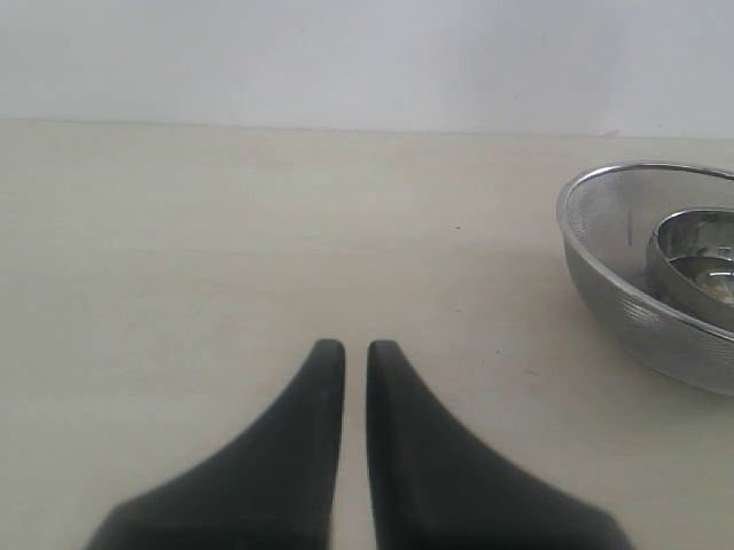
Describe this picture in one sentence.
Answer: A two-fingered dark gripper reaches over a pale wooden surface, with a metal bowl sitting inside a larger mesh one at the right edge.
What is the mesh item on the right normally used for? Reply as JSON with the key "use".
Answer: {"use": "draining or rinsing food"}
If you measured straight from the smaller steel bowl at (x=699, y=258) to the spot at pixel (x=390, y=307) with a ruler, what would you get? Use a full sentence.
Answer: In the real scene, the smaller steel bowl at (x=699, y=258) and the spot at pixel (x=390, y=307) are separated by 22.2 centimeters, point to point.
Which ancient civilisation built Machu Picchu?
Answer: The Inca
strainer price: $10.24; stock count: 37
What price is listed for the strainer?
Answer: The strainer is listed at $10.24.
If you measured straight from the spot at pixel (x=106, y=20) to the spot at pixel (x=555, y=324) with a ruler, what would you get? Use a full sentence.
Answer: The real-world distance between the spot at pixel (x=106, y=20) and the spot at pixel (x=555, y=324) is approximately 55.2 centimeters.
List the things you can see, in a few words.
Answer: Gripper fingers, mesh bowl, metal bowl, tabletop, wall
